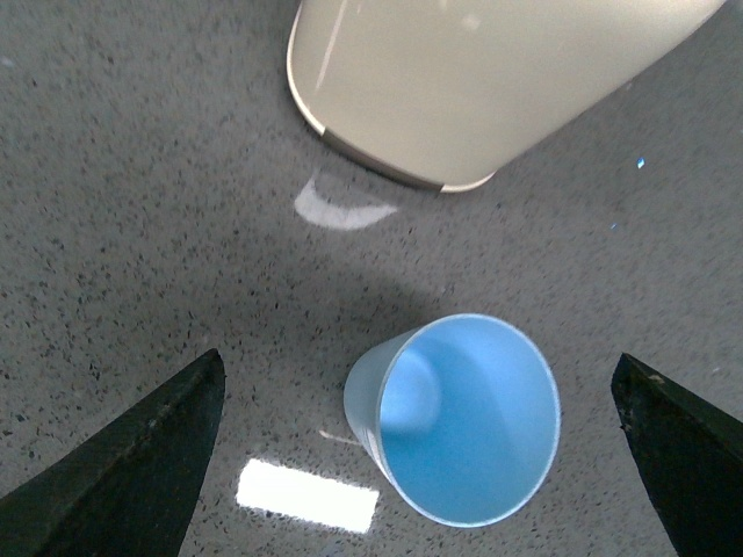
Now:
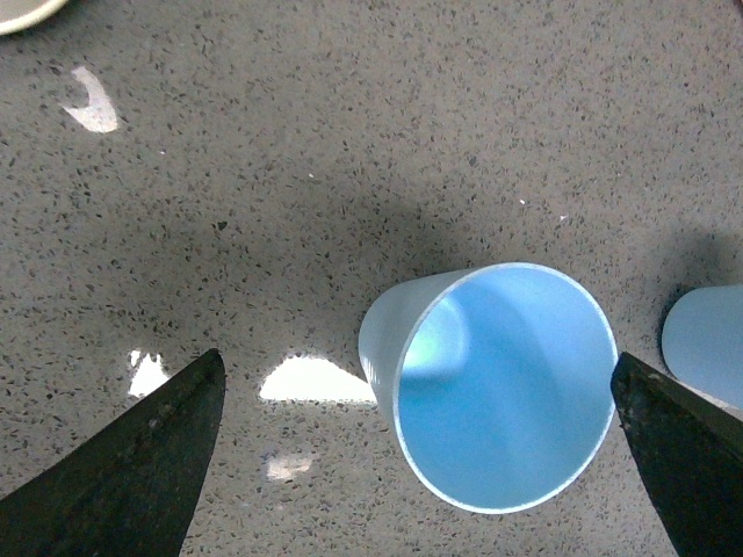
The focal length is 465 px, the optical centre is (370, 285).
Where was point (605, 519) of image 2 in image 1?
out of view
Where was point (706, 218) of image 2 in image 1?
out of view
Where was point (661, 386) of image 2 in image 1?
on the gripper
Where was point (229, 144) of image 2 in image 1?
[536, 275]
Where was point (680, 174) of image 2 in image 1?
out of view
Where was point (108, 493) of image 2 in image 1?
on the gripper
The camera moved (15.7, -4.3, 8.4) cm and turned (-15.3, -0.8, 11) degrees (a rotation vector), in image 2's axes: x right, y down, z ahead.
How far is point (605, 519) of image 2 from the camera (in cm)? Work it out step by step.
In image 1: out of view, so can't triangulate
Depth ≈ 26.0 cm
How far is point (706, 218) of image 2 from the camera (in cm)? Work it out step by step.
In image 1: out of view, so can't triangulate
Depth ≈ 27.1 cm
